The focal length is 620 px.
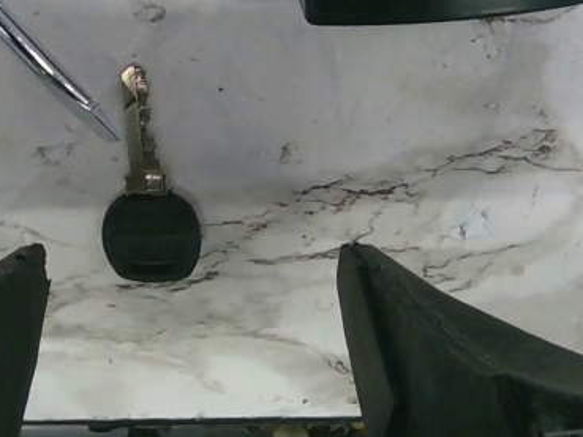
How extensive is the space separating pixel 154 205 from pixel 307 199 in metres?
0.041

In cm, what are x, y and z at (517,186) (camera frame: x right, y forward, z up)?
(5.9, 17.1, 0.9)

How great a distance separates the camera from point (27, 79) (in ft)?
0.452

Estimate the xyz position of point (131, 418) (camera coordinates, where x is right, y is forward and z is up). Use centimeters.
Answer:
(-5.8, 22.3, -7.3)

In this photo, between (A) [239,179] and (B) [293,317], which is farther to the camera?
(B) [293,317]

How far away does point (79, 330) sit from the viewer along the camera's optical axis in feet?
0.630

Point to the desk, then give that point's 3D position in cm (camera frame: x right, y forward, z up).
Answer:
(470, 194), at (4.7, 17.2, 0.7)

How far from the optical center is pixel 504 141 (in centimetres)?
16.2

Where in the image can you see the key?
[149,212]

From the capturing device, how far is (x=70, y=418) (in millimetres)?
220

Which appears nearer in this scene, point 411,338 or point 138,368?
point 411,338

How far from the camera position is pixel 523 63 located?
14.9 cm

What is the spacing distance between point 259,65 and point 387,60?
0.030 metres

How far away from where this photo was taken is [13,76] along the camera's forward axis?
0.137 m

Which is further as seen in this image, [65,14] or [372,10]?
[65,14]

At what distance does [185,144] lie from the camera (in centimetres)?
15.3

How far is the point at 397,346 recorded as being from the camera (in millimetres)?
105

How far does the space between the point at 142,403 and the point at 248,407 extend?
0.037 metres

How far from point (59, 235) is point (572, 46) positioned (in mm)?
138
